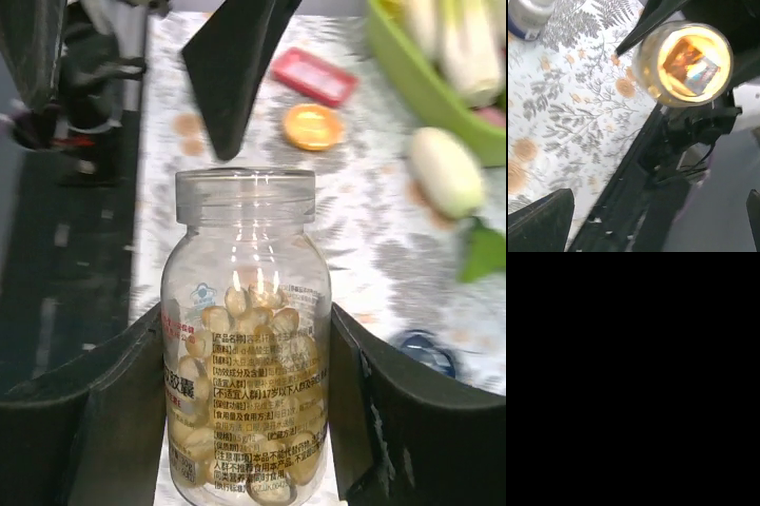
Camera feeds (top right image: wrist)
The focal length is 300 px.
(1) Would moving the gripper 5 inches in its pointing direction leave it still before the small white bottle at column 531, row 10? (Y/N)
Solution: Y
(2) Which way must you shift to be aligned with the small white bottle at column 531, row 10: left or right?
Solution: Going by the photo, left.
